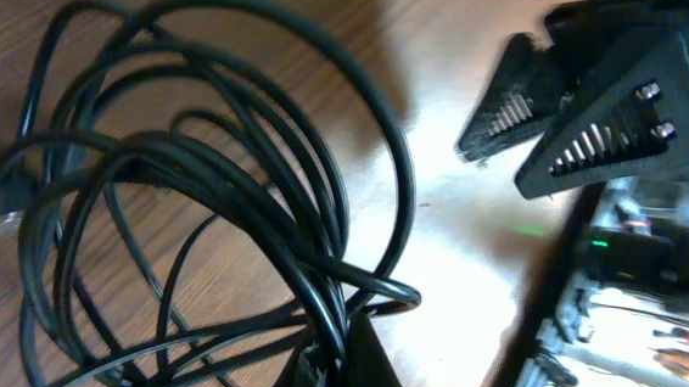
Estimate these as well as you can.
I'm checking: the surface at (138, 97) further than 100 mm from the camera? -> yes
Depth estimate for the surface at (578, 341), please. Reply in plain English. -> That's 419 mm.
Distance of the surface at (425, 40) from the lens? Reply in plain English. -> That's 286 mm.
